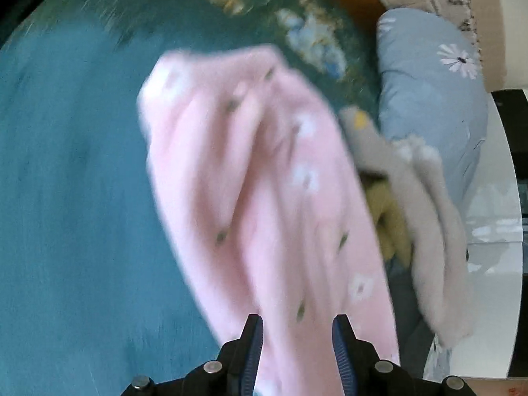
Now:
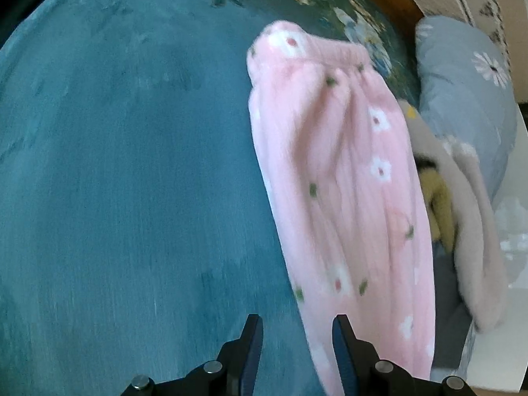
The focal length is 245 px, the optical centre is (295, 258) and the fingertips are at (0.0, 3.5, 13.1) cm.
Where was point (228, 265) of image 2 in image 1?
[148, 331]
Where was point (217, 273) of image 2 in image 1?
[138, 342]
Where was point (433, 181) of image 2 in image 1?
[383, 198]
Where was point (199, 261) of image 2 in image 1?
[121, 333]
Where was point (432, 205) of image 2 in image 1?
[382, 221]
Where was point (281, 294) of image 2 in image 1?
[206, 349]
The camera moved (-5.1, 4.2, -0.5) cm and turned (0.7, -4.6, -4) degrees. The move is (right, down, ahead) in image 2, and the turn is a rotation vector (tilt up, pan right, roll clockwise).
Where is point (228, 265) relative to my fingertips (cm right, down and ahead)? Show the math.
Match in image 1: (148, 331)
Lens distortion: too large to triangulate
Depth by eye ≈ 15.2 cm
Right of the camera = (x - centre x) · depth / focal length = (228 - 295) · 15.2 / 245 = -4.2 cm
Down from the camera = (y - centre y) · depth / focal length = (265 - 258) · 15.2 / 245 = 0.4 cm
From the fingertips = (right, down, depth) - fingertips = (-4.2, 0.4, 15.2) - (0.0, 3.5, 13.1) = (-4.2, -3.1, 2.1) cm
Would the fingertips close on that exact spot? no
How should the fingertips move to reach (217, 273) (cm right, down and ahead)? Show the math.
Match in image 1: (138, 342)
Lens distortion: too large to triangulate
Depth by eye ≈ 14.7 cm
Right of the camera ≈ -4.9 cm
Down from the camera ≈ 0.9 cm
From the fingertips = (right, down, depth) - fingertips = (-4.9, 0.9, 14.7) - (0.0, 3.5, 13.1) = (-4.9, -2.6, 1.6) cm
Would the fingertips close on that exact spot? no
